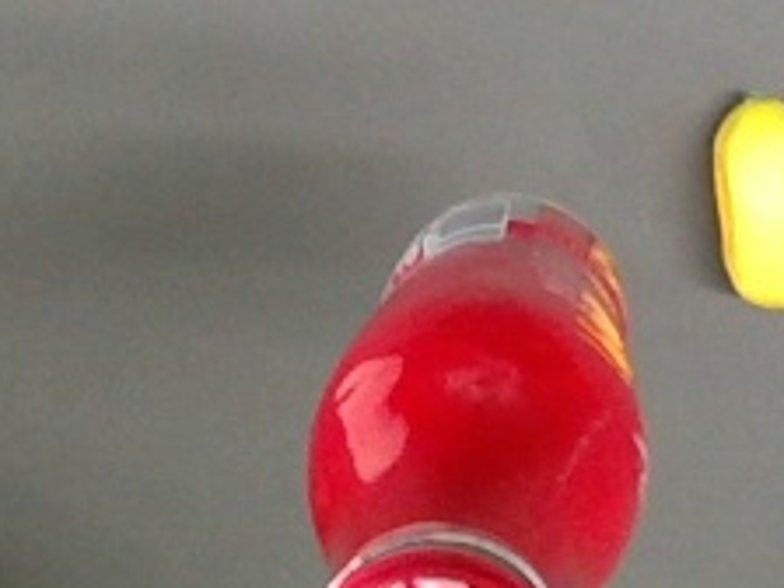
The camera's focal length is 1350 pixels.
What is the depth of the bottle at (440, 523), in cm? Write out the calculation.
Actual size ≈ 4.3 cm
Endpoints: (311, 515), (629, 537)
Size in pixels = sqrt((629 - 311)^2 + (537 - 515)^2) = 319 px
Distance = focal length * actual size / size in pixels = 1350 * 4.3 / 319 = 18.2 cm
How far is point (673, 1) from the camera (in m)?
0.536
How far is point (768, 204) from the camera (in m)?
0.511
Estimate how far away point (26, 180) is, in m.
0.575
